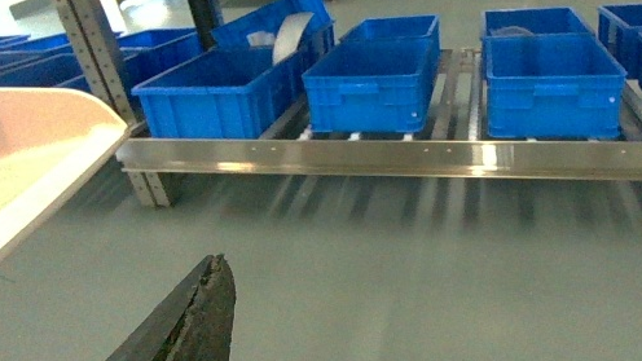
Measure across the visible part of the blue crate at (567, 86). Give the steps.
Physical span ~ 31.8 cm
Edges: (488, 86), (623, 86)
Apparent span = 623 - 488 = 135 px
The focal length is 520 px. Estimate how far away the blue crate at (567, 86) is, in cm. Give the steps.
Depth = focal length * physical span / apparent span = 520 * 31.8 / 135 = 122.5 cm
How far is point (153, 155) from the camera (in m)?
1.505
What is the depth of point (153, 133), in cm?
148.8
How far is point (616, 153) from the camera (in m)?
1.270
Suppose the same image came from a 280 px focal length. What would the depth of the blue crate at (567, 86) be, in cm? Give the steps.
Depth = focal length * physical span / apparent span = 280 * 31.8 / 135 = 66.0 cm
